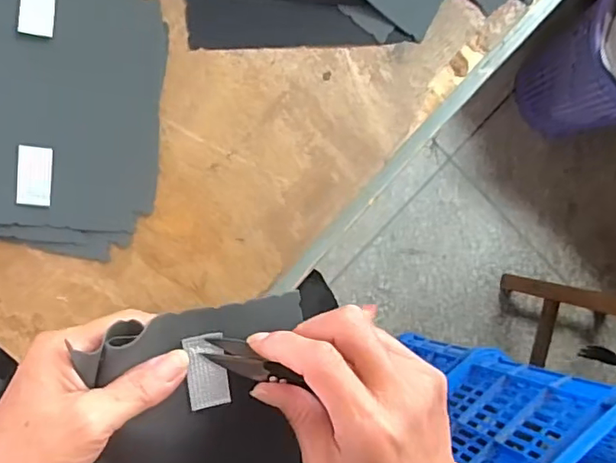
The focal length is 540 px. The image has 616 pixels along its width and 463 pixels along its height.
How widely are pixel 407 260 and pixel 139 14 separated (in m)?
0.97

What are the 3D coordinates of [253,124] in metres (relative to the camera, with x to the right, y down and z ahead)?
(-0.040, -0.073, 0.380)

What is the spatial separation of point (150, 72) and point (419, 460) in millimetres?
287

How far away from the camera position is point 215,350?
0.25 metres

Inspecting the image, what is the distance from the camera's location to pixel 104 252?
0.35 metres

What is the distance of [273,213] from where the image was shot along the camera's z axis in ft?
1.24

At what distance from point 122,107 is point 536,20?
1.073 feet

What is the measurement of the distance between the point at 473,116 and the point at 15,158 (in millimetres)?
1182

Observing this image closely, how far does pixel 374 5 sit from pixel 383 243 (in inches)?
33.87

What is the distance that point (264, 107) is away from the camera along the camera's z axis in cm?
38.3

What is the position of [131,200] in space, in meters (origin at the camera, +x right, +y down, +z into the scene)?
(-0.119, -0.020, 0.352)

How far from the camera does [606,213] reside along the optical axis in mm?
1413

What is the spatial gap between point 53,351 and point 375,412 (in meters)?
0.14

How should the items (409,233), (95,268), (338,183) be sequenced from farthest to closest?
(409,233)
(338,183)
(95,268)

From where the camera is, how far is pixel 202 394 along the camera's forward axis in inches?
9.94

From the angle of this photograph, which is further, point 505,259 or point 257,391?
point 505,259

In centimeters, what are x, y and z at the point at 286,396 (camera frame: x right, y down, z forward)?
(-1.1, 7.9, 25.2)

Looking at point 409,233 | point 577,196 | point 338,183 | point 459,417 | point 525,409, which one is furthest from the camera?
point 577,196

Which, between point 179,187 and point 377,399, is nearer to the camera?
point 377,399

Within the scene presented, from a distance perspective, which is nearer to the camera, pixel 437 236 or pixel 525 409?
pixel 525 409

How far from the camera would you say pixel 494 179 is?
1343 mm

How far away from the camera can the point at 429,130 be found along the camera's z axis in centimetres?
42.3

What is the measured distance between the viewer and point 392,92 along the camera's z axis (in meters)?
0.41
